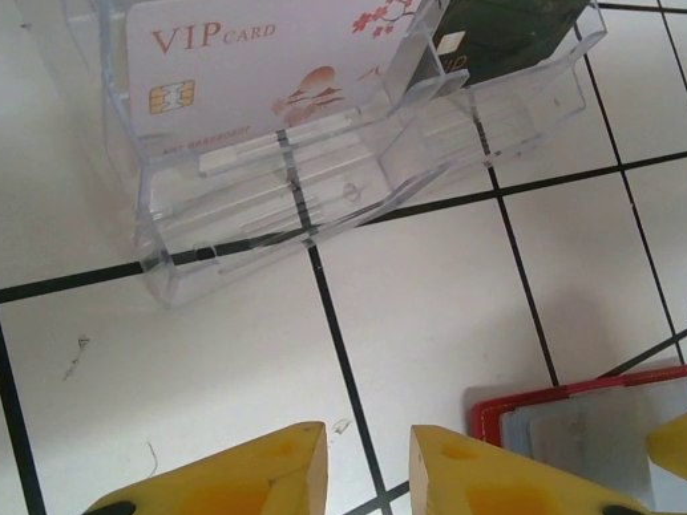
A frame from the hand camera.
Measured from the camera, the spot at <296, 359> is 18.2 centimeters away.
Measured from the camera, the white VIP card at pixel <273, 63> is 13.8 centimeters away.
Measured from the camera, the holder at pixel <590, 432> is 22.5 centimeters away.
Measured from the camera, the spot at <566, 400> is 22.7 centimeters away.
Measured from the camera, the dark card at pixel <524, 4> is 18.2 centimeters away.
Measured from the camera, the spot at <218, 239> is 17.7 centimeters away.
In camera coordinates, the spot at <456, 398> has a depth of 20.9 centimeters.
